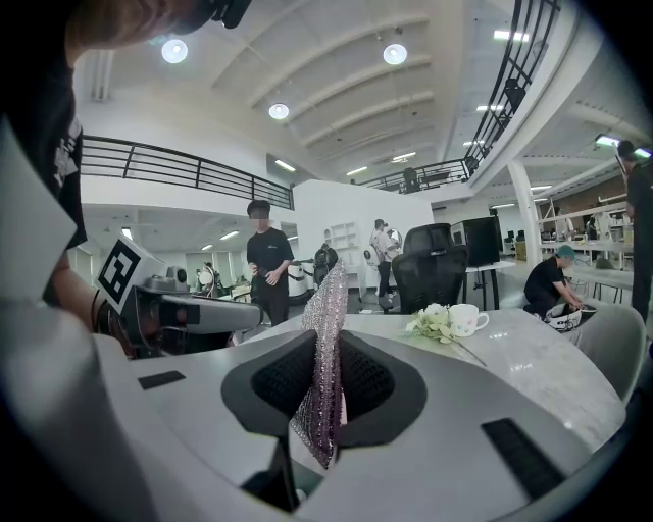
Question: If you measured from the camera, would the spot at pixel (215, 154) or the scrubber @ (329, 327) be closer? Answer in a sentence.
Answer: Between the spot at pixel (215, 154) and the scrubber @ (329, 327), the one that comes first in depth is the scrubber @ (329, 327).

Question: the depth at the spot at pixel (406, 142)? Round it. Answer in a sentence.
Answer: Looking through the camera, the spot at pixel (406, 142) is about 14 feet away.

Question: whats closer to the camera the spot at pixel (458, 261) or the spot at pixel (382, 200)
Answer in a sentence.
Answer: Between the spot at pixel (458, 261) and the spot at pixel (382, 200), the one more in the foreground is the spot at pixel (458, 261).

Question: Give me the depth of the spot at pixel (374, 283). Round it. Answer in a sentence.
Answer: Judging by eye, the spot at pixel (374, 283) is 12 feet from the camera.

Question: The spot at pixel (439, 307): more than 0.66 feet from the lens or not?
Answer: Yes

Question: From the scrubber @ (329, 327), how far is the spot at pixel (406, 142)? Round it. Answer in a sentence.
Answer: The distance from the scrubber @ (329, 327) to the spot at pixel (406, 142) is 20 feet.

